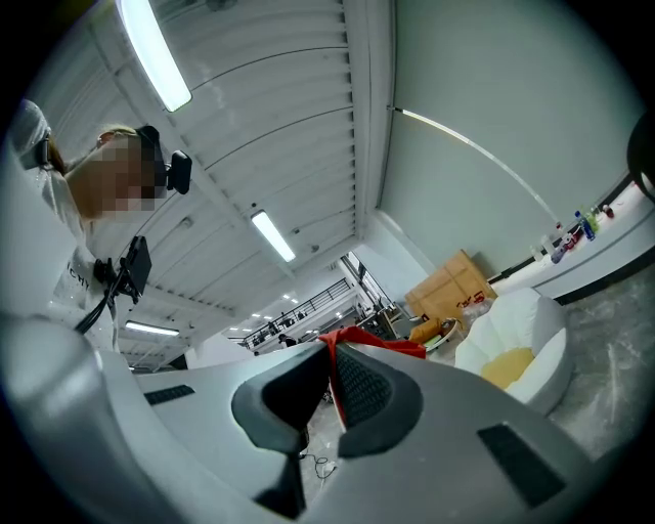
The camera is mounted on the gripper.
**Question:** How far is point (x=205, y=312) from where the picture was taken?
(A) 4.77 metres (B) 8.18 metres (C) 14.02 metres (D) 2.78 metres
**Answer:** (D) 2.78 metres

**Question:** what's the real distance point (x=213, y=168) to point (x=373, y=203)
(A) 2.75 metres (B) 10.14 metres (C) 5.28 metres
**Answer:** (A) 2.75 metres

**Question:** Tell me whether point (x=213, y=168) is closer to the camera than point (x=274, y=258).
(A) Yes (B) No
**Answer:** (A) Yes

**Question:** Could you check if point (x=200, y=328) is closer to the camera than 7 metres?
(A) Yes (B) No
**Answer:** (A) Yes

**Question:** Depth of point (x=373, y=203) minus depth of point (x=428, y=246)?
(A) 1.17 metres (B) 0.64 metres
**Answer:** (B) 0.64 metres

